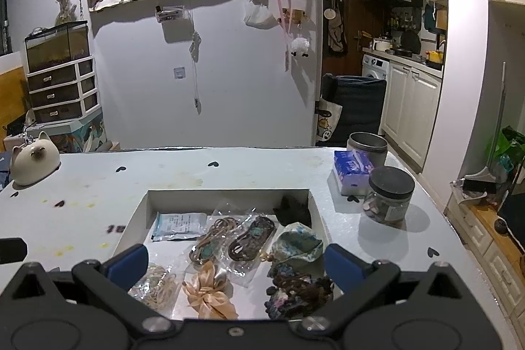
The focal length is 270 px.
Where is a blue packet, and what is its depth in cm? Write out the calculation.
Pixel: (180, 226)
Edge pixels: (153, 228), (207, 225)
Size in pixels = √((207 - 153)² + (228 - 225)²) = 54 px
Real size ≈ 10.2 cm
Distance from the camera = focal length · real size / size in pixels = 270 · 10.2 / 54 = 51.0 cm
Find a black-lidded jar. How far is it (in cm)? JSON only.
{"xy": [388, 198], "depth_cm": 44.8}
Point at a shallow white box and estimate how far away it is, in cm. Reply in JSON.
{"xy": [227, 193], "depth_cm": 51.6}
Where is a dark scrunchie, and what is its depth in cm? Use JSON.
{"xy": [300, 291], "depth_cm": 30.5}
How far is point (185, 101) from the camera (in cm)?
132.8
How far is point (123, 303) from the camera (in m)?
0.061
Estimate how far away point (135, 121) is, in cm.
139.2
